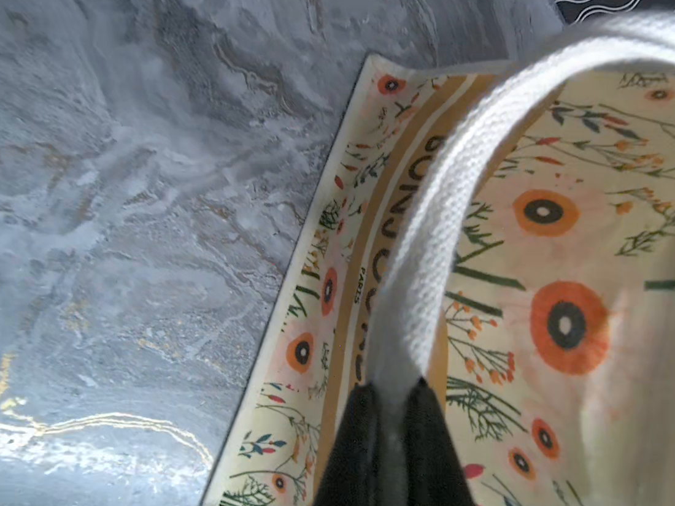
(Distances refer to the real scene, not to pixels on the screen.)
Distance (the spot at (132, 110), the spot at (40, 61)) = 1.9 inches
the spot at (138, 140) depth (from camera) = 11.0 inches
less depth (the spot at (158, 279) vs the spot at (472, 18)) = The spot at (158, 279)
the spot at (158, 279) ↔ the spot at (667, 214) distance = 11.4 inches
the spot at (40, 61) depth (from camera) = 9.7 inches
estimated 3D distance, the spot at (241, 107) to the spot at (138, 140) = 2.8 inches
